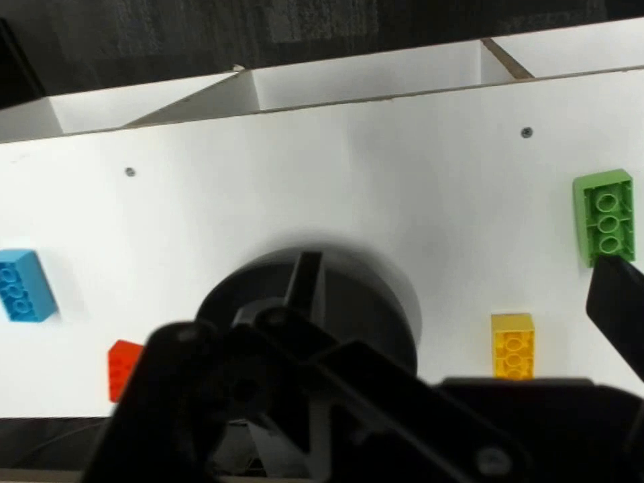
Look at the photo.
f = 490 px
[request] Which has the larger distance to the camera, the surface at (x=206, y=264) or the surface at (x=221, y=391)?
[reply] surface at (x=206, y=264)
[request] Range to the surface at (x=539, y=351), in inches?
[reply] 15.5
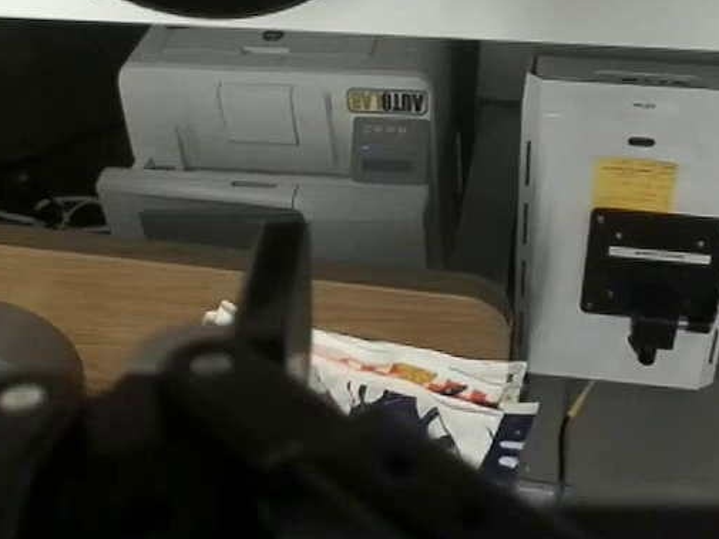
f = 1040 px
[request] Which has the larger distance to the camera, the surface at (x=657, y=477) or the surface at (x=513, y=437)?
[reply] surface at (x=657, y=477)
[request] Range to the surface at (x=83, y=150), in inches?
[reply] 57.2
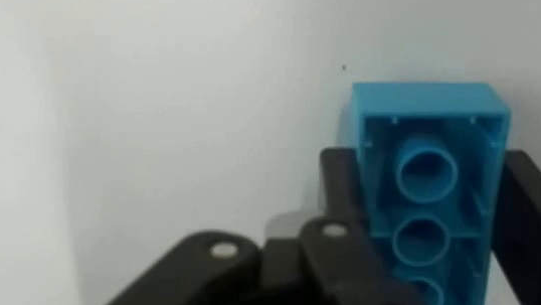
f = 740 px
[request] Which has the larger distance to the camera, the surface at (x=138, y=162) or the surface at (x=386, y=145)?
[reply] surface at (x=138, y=162)
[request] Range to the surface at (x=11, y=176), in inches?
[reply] 8.0
